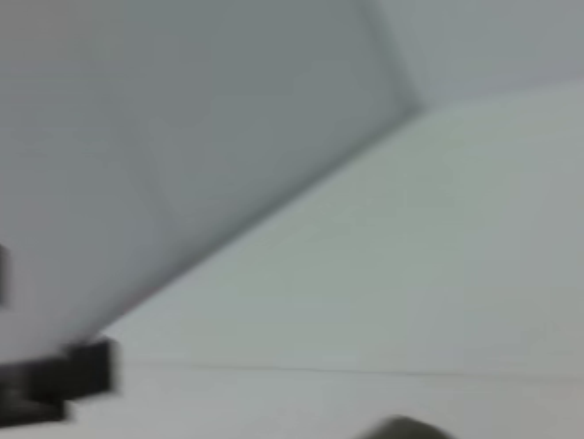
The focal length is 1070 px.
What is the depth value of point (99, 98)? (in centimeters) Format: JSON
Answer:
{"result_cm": 101.5}
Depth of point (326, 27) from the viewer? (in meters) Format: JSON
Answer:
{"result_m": 1.216}
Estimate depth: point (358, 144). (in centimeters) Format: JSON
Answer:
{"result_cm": 124.2}
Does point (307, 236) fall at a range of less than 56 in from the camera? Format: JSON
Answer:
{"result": true}
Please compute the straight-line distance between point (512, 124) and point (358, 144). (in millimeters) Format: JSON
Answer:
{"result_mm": 181}
